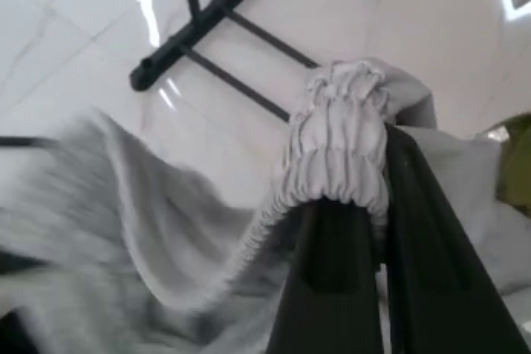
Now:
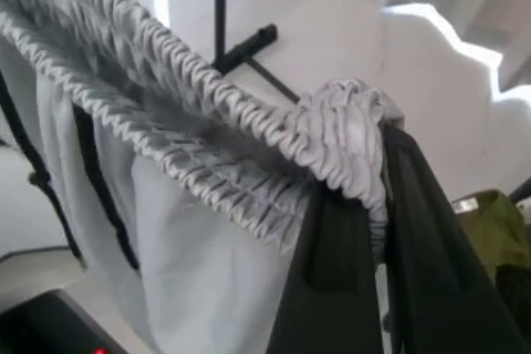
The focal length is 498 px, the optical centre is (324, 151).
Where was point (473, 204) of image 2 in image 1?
[503, 134]
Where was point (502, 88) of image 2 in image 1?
[516, 4]
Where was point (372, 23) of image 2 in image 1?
out of view
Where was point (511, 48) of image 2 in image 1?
out of view
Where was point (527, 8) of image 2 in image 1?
out of view
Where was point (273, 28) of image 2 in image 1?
out of view
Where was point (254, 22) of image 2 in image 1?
out of view
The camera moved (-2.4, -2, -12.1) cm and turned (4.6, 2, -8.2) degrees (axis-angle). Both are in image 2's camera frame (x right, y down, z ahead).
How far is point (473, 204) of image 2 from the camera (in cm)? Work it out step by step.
Match in image 1: (503, 134)
Lens distortion: small
Without the rotation = (503, 134) rotated by (-4.6, -2, 8.2) degrees = (482, 198)
Shift in x = 482 - 473 = 9 px, too small to triangulate
Estimated depth ≈ 70.0 cm
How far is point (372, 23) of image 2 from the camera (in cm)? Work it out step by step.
Match in image 1: out of view, so can't triangulate
Estimated depth ≈ 147.0 cm
